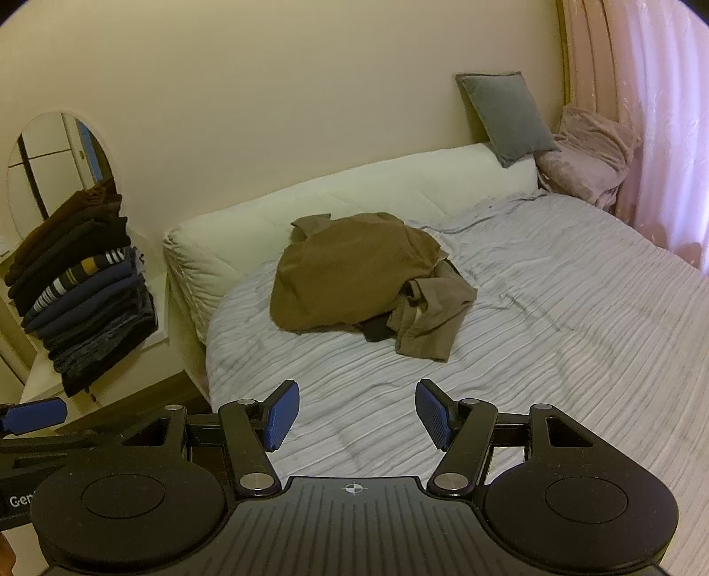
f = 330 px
[INFO] more distant: the surface at (599, 107) or the surface at (438, 345): The surface at (599, 107).
[INFO] camera depth of the surface at (376, 332): 65.9 cm.
[INFO] range delta the surface at (534, 123) minus the surface at (380, 420): 54.9 cm.
